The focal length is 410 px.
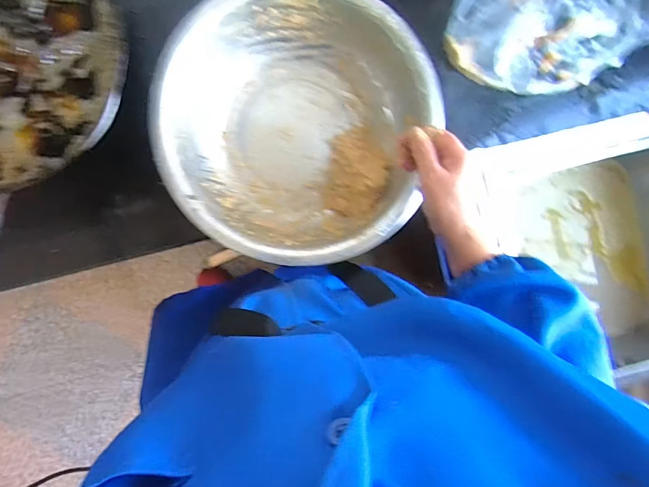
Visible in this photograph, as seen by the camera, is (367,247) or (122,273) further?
(122,273)

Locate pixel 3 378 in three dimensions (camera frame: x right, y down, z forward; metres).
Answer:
(-1.050, 0.438, 1.292)

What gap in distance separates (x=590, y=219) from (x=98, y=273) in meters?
1.332

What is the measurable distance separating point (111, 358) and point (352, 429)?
4.425ft

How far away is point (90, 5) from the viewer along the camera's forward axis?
0.465m

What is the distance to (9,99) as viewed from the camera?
0.460 metres

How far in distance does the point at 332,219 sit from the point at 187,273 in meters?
0.857

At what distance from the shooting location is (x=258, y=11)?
53.4 centimetres

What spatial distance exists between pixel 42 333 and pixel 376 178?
4.209 ft

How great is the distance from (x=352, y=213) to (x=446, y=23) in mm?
336

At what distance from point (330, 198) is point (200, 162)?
19.7cm

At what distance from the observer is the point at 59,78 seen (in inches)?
18.35

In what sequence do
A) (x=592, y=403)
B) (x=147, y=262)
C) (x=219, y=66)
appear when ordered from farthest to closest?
1. (x=147, y=262)
2. (x=219, y=66)
3. (x=592, y=403)

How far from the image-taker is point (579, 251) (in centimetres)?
84.8

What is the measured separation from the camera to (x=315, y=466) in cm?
18.7

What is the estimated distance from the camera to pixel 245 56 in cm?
58.8

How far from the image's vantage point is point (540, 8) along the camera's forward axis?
53.0 cm

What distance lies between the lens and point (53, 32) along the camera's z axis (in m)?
0.463

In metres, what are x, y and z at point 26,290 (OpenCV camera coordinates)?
(-0.973, 0.153, 1.288)

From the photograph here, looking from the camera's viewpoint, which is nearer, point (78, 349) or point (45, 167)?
point (45, 167)

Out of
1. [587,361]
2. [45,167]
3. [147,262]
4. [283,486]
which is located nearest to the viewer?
[283,486]

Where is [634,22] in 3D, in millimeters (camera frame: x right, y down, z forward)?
(453, -327, 628)

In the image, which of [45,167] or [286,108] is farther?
[286,108]
